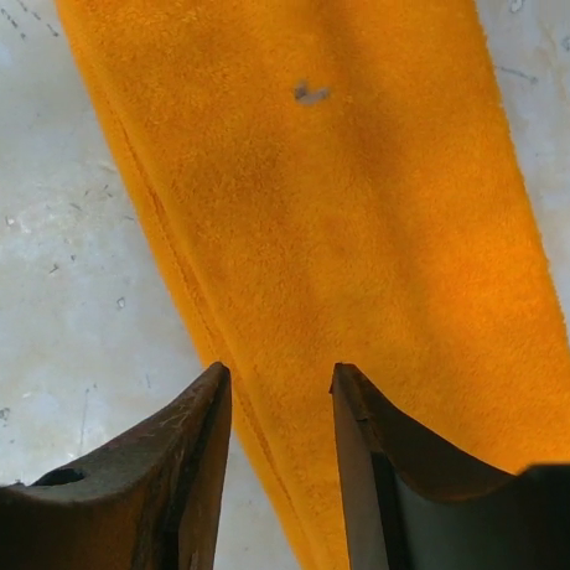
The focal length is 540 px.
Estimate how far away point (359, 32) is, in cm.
16.4
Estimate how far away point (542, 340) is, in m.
0.196
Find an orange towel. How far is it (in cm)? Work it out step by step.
Position in the image: (330, 198)
Endpoints: (178, 306), (520, 173)
Size in the image = sqrt((520 - 178)^2 + (306 - 173)^2) = 367 px
Real size ≈ 12.3 cm
Depth = focal length * real size / size in the image = 540 * 12.3 / 367 = 18.1 cm
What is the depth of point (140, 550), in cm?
6.0
